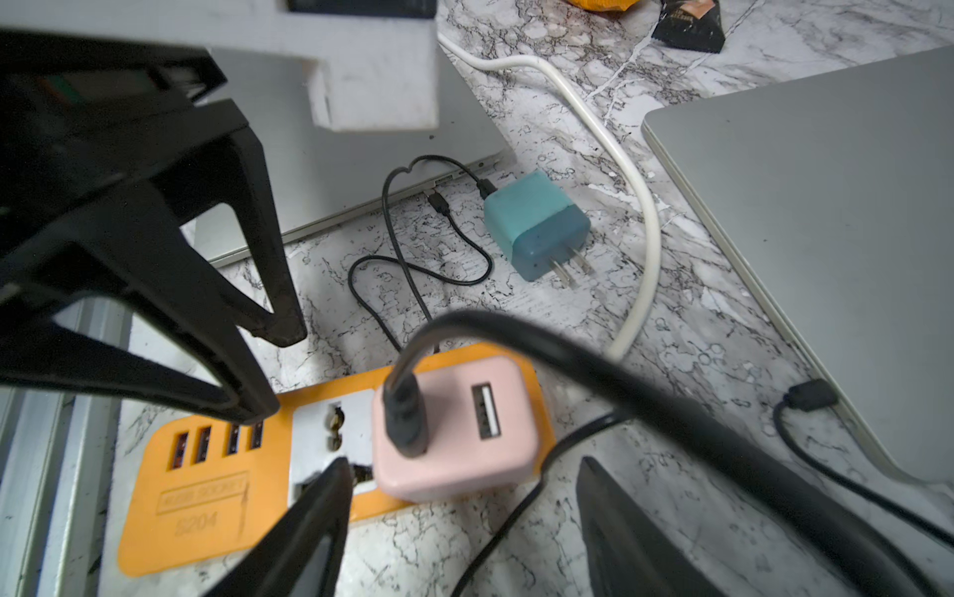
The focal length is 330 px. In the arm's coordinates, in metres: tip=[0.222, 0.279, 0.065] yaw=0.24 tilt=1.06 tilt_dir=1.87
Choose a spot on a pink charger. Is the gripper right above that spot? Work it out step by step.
Pink charger: at (482, 428)
Spot straight below the gripper: (467, 480)
Error right in the image ≈ 0.005 m
Error up in the image ≈ 0.008 m
Image right, in the arm's axes = (cos(yaw), sin(yaw)) = (cos(0.24), sin(0.24)) = (0.971, 0.238)
Image up, in the arm's axes = (-sin(yaw), cos(yaw)) = (-0.238, 0.971)
Move = error right · image right + error up · image up = 0.005 · (0.971, 0.238) + 0.008 · (-0.238, 0.971) = (0.003, 0.009) m
Goal = tip + move = (0.222, 0.279) + (0.003, 0.009) = (0.225, 0.288) m
Distance to move = √(0.003² + 0.009²) = 0.009 m
Lined up (within 0.02 m)? 0.009 < 0.02, so yes
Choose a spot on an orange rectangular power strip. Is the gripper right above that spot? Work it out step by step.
Orange rectangular power strip: at (220, 479)
Spot straight below the gripper: (467, 480)
Error right in the image ≈ -0.095 m
Error up in the image ≈ 0.003 m
Image right, in the arm's axes = (cos(yaw), sin(yaw)) = (cos(0.24), sin(0.24)) = (0.971, 0.238)
Image up, in the arm's axes = (-sin(yaw), cos(yaw)) = (-0.238, 0.971)
Move = error right · image right + error up · image up = -0.095 · (0.971, 0.238) + 0.003 · (-0.238, 0.971) = (-0.093, -0.020) m
Goal = tip + move = (0.222, 0.279) + (-0.093, -0.020) = (0.129, 0.259) m
Distance to move = √((-0.093)² + (-0.020)²) = 0.095 m
Lined up (within 0.02 m)? 0.095 ≥ 0.02, so no
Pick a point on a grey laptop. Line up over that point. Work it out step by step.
Grey laptop: at (810, 166)
Spot straight below the gripper: (467, 480)
Error right in the image ≈ 0.194 m
Error up in the image ≈ 0.154 m
Image right, in the arm's axes = (cos(yaw), sin(yaw)) = (cos(0.24), sin(0.24)) = (0.971, 0.238)
Image up, in the arm's axes = (-sin(yaw), cos(yaw)) = (-0.238, 0.971)
Move = error right · image right + error up · image up = 0.194 · (0.971, 0.238) + 0.154 · (-0.238, 0.971) = (0.152, 0.196) m
Goal = tip + move = (0.222, 0.279) + (0.152, 0.196) = (0.374, 0.475) m
Distance to move = √(0.152² + 0.196²) = 0.248 m
Lined up before the move (within 0.02 m)? 0.248 ≥ 0.02, so no
